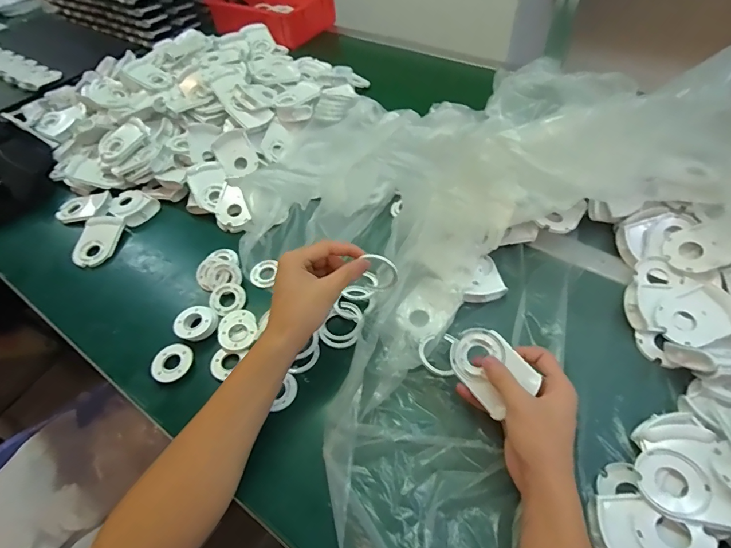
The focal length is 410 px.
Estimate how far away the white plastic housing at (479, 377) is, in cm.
39.0
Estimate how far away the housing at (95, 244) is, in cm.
60.1
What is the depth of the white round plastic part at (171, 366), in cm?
46.4
